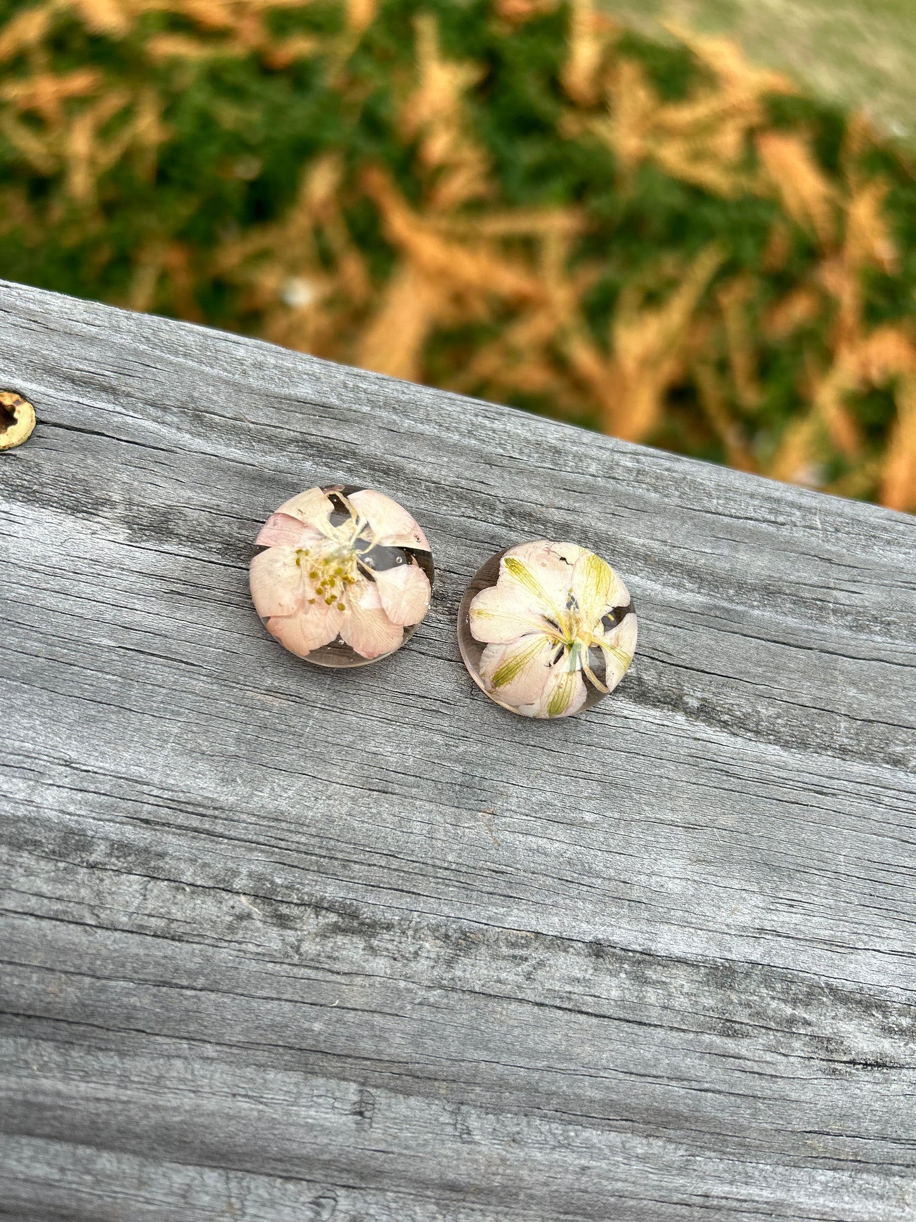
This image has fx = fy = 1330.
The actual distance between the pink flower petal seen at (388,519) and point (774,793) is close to 4.5 centimeters.
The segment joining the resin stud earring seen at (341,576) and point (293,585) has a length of 0.4 centimeters.
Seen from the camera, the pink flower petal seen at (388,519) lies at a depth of 11.7 centimeters.
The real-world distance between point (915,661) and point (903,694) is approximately 0.4 centimeters.
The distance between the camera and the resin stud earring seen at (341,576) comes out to 11.4 centimeters.
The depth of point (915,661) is 13.3 centimeters.
